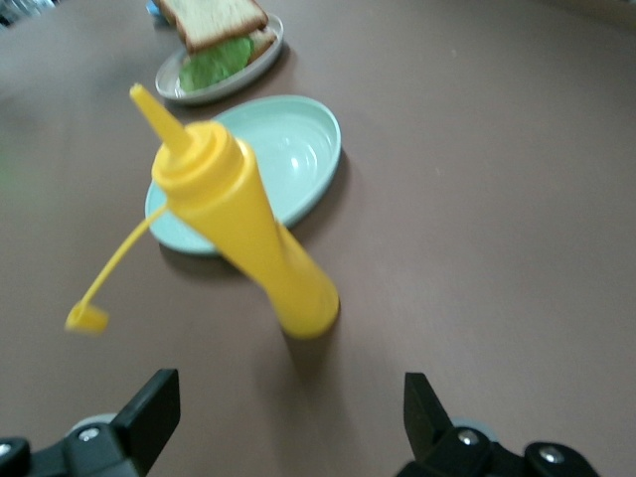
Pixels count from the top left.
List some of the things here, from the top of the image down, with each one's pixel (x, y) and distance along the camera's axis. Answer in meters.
- sandwich: [220, 38], 0.493 m
- white plate: [167, 85], 0.543 m
- light blue plate: [295, 141], 0.384 m
- yellow squeeze bottle: [209, 177], 0.139 m

